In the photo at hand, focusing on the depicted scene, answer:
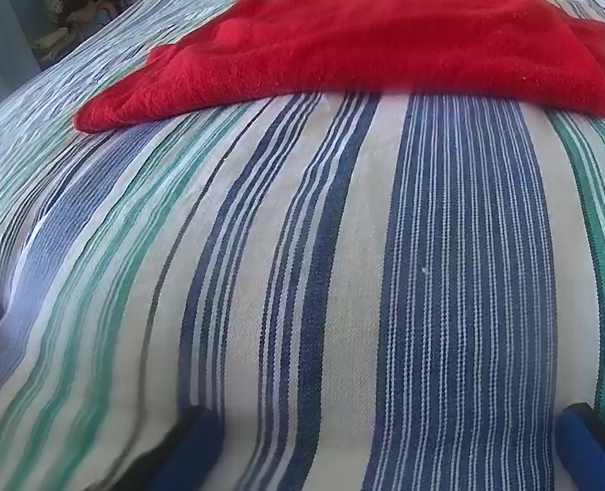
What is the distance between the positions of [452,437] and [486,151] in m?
0.104

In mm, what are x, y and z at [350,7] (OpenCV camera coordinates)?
(28, -200, 285)

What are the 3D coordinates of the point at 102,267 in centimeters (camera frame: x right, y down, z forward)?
(-7.6, 0.6, 13.5)

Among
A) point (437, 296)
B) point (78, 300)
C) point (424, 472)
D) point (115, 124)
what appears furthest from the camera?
point (115, 124)

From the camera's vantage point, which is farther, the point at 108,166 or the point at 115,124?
the point at 115,124

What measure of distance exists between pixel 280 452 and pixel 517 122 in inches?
6.06

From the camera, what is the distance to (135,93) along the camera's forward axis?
0.261 meters

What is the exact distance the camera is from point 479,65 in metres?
0.170

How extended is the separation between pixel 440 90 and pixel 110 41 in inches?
42.19

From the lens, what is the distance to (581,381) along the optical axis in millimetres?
81

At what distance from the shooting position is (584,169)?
0.121m

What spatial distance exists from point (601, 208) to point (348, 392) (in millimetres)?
106

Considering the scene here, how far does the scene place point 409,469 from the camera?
0.080 meters

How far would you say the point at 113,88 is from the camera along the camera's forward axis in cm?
29.6

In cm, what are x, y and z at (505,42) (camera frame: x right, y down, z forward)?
(10.7, -12.1, 18.3)

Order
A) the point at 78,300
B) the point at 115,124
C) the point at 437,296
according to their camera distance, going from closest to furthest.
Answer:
the point at 437,296 < the point at 78,300 < the point at 115,124

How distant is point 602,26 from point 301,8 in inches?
10.35

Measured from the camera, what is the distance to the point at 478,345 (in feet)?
0.296

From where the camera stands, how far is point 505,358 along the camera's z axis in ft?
0.285

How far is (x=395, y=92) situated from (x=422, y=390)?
14.5cm

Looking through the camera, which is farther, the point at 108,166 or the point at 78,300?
the point at 108,166

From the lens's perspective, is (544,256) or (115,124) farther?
(115,124)

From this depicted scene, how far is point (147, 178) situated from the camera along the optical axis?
17.5 centimetres
